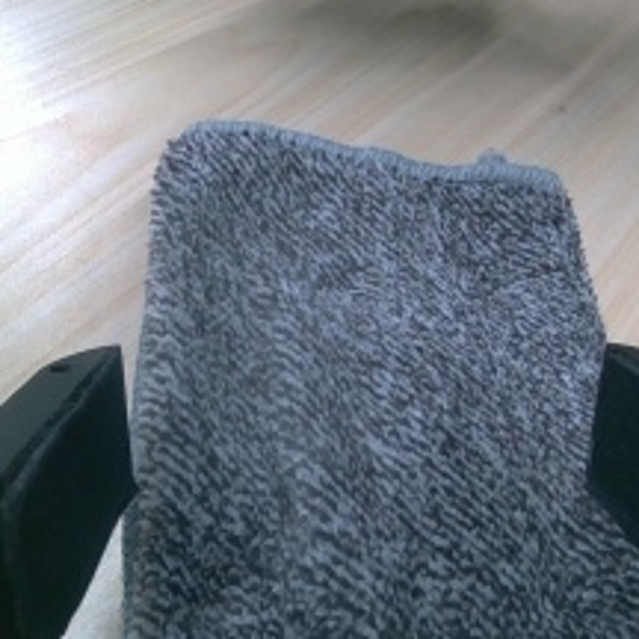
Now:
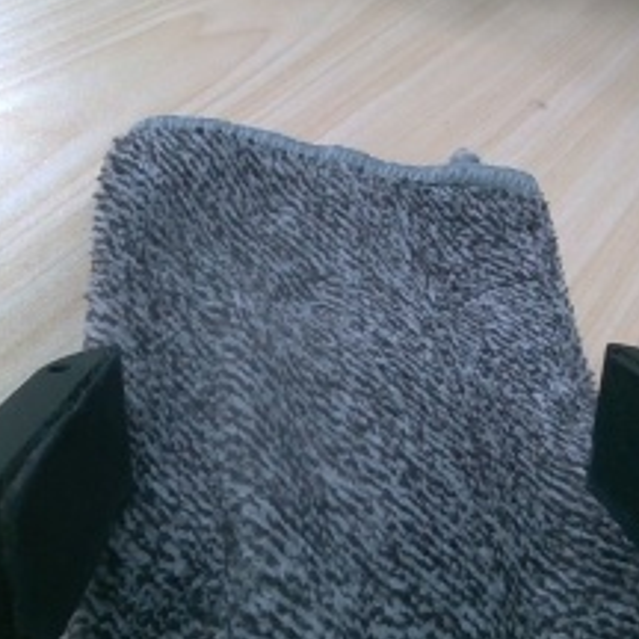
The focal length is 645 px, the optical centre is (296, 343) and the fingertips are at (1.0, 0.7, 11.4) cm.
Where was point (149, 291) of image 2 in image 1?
[204, 278]
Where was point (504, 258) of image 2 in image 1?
[530, 251]
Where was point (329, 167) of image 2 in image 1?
[366, 166]
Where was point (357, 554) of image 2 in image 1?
[402, 515]
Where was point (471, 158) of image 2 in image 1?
[498, 158]
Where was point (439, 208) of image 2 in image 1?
[468, 204]
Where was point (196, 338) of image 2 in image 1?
[247, 322]
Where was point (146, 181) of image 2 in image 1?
[199, 179]
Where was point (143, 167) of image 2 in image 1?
[196, 166]
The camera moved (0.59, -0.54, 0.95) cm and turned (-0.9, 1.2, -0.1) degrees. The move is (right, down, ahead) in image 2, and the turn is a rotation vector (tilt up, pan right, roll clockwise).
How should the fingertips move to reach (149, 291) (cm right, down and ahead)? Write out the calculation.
In image 1: (204, 278)
Lens distortion: small
Without the rotation = (204, 278) rotated by (0.9, -1.2, 0.1) degrees = (190, 267)
Parallax in x = 190 − 149 = 41 px
Pixels from centre = 190 − 296 = -106 px
Depth = (focal length × move right − pixels from centre × move ahead) / parallax = (645 × 0.59 − (-106) × 0.95) / 41 = (380.55 − (-100.7)) / 41 = 481.25 / 41 = 11.7 cm
Right of the camera = (x − centre x) × depth / focal length = (149 − 296) × 11.7 / 645 = -2.7 cm
Down from the camera = (y − centre y) × depth / focal length = (291 − 343) × 11.7 / 645 = -0.9 cm
Offset = (right, down, depth) − fingertips = (-2.7, -0.9, 11.7) − (1.0, 0.7, 11.4) = (-3.7, -1.6, 0.3) cm
Would closing now pinch that exact spot? maybe
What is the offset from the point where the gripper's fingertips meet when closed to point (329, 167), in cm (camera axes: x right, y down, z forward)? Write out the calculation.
In image 1: (366, 166)
Lens distortion: small
Without the rotation = (366, 166) rotated by (0.9, -1.2, 0.1) degrees = (353, 156)
Parallax in x = 353 − 329 = 24 px
Pixels from centre = 353 − 296 = 57 px
Depth = (focal length × move right − pixels from centre × move ahead) / parallax = (645 × 0.59 − 57 × 0.95) / 24 = (380.55 − 54.15) / 24 = 326.4 / 24 = 13.6 cm
Right of the camera = (x − centre x) × depth / focal length = (329 − 296) × 13.6 / 645 = 0.7 cm
Down from the camera = (y − centre y) × depth / focal length = (167 − 343) × 13.6 / 645 = -3.7 cm
Offset = (right, down, depth) − fingertips = (0.7, -3.7, 13.6) − (1.0, 0.7, 11.4) = (-0.3, -4.4, 2.2) cm
Would closing now pinch that exact spot? no
